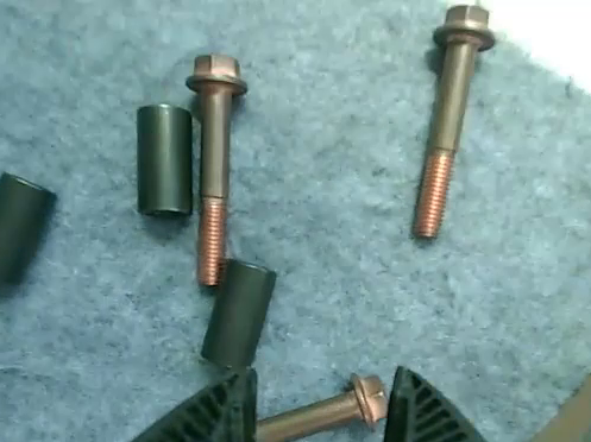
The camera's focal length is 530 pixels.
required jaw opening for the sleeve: 0.016 meters
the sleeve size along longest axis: 0.035 meters
